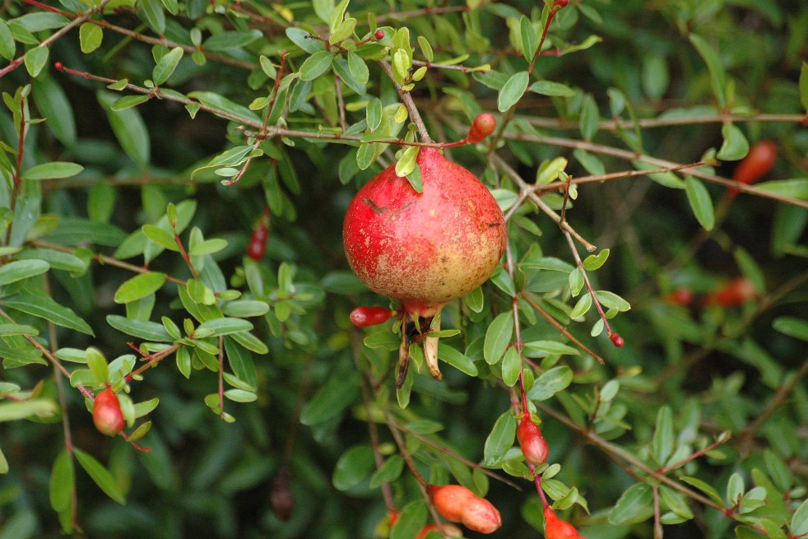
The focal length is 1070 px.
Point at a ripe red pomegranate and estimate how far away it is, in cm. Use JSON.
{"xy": [424, 243], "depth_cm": 30.5}
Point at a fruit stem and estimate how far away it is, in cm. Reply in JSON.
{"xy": [408, 104], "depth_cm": 32.2}
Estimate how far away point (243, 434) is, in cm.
48.9
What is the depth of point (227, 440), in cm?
48.4
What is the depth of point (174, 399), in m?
0.473
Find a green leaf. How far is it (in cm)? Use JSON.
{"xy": [127, 128], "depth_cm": 40.9}
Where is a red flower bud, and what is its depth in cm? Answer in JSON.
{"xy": [465, 508], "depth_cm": 33.3}
